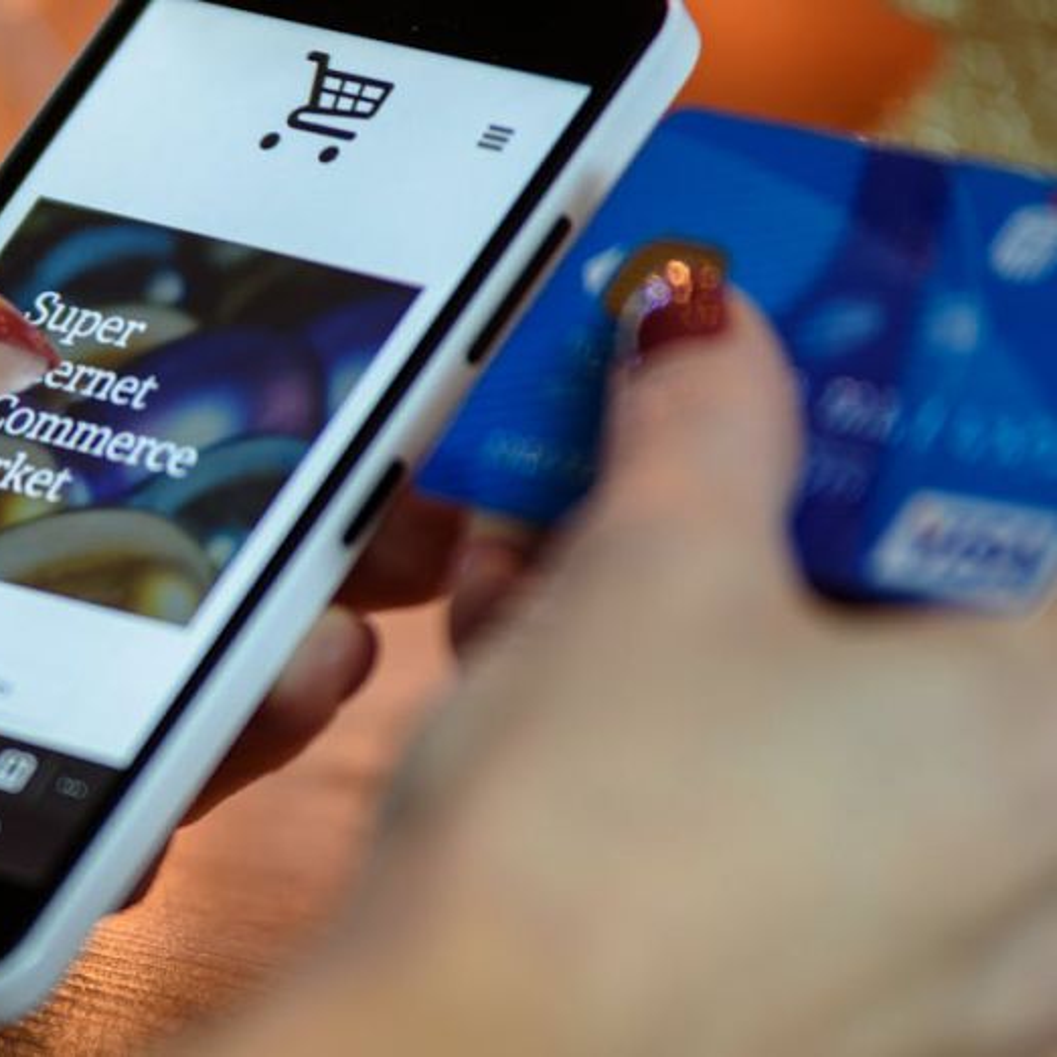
1. Give me the depth of the phone volume button at (519,292). Reply in plain English.
Along the camera's viewing axis, the phone volume button at (519,292) is 36.9 centimeters out.
